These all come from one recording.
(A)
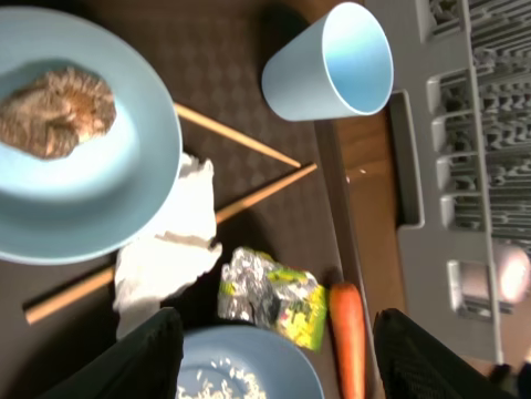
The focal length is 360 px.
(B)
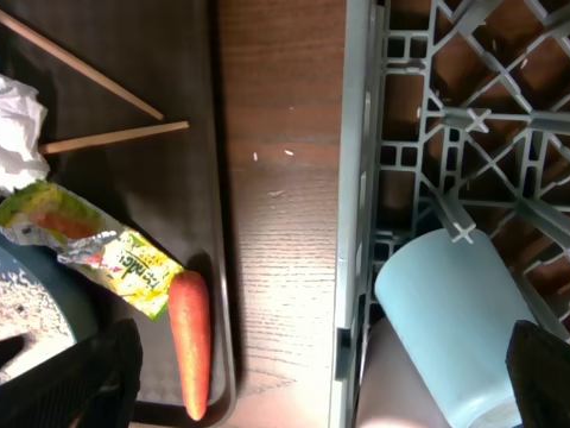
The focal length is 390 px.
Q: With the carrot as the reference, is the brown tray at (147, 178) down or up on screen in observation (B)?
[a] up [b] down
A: [a]
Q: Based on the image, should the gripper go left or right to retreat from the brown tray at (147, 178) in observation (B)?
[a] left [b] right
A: [b]
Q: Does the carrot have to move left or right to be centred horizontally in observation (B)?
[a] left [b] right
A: [b]
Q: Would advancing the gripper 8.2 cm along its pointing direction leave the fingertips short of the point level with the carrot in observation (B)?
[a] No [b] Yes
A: [b]
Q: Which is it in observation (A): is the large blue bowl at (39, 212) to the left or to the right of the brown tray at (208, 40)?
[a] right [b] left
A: [b]
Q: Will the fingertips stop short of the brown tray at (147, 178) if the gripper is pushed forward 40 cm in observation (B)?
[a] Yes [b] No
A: [b]
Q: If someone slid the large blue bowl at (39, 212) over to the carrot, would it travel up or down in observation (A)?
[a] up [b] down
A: [b]
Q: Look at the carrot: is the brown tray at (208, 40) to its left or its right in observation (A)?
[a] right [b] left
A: [b]
